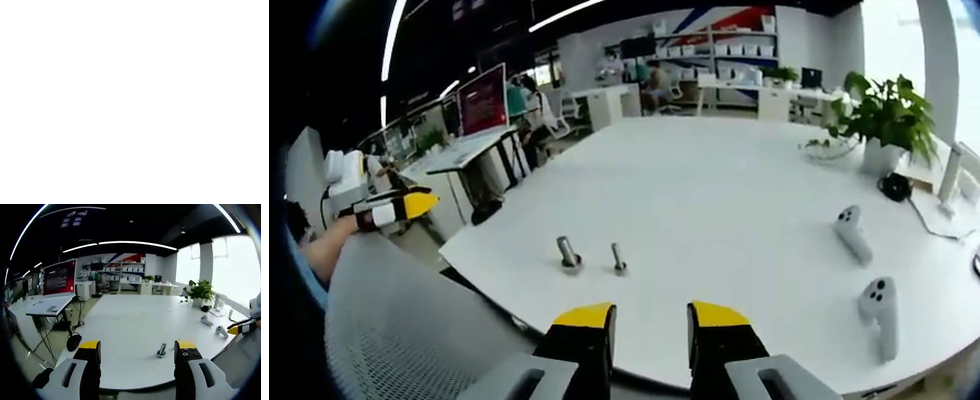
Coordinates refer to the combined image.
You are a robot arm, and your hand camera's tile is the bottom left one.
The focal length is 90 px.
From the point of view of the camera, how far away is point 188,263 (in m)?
2.859

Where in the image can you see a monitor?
(59, 277)

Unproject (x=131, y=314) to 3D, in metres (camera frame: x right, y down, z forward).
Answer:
(-0.034, 0.088, 0.663)

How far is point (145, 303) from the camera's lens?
3.094ft

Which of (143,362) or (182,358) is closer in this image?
(182,358)

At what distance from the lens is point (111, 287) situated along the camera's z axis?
502.9 centimetres

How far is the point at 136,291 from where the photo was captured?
487.2 centimetres

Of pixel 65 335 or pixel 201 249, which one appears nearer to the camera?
pixel 65 335

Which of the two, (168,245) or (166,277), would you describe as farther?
(166,277)

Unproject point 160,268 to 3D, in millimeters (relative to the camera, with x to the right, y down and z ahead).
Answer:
(1605, -2286, 5082)

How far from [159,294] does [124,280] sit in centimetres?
212.2

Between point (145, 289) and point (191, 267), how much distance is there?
212.6 cm

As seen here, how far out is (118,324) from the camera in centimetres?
52.2

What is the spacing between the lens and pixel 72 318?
1885mm

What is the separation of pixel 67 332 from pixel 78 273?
4.754 meters

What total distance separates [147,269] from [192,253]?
2.938m

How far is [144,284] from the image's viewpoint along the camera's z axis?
9.785ft

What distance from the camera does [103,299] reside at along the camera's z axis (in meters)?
1.011
